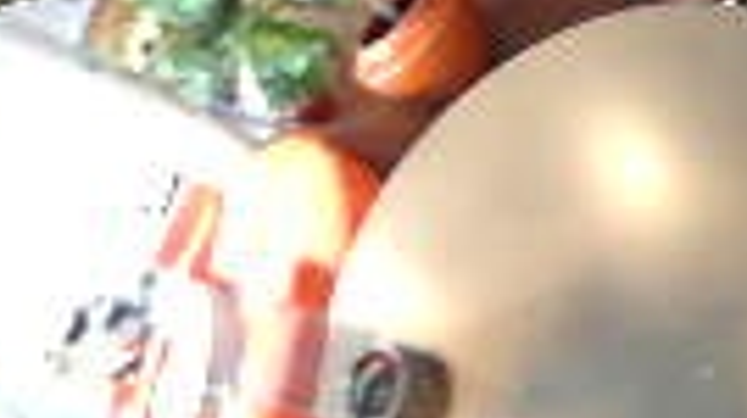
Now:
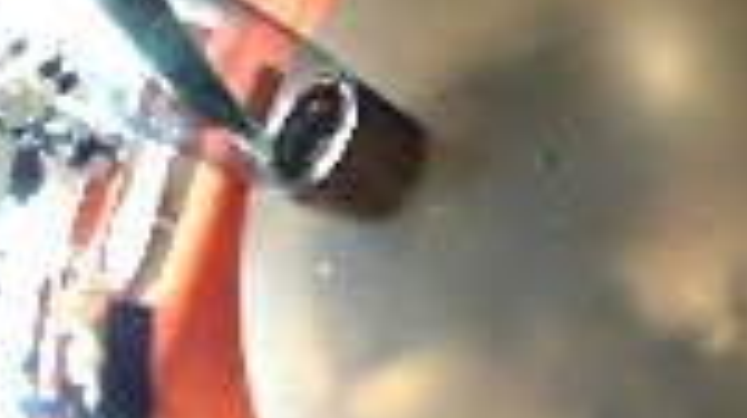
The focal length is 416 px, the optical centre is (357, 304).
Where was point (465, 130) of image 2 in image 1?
[481, 365]
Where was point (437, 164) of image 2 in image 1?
[462, 392]
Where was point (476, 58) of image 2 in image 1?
[478, 313]
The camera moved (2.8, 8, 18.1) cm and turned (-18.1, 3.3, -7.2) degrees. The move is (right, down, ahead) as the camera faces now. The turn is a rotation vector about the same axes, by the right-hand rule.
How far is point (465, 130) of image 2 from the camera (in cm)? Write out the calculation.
Same point in image 1: (481, 365)
Lens distortion: too large to triangulate
Estimated depth ≈ 31.8 cm
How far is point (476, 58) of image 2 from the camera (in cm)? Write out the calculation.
Same point in image 1: (478, 313)
Lens distortion: too large to triangulate
Estimated depth ≈ 32.1 cm
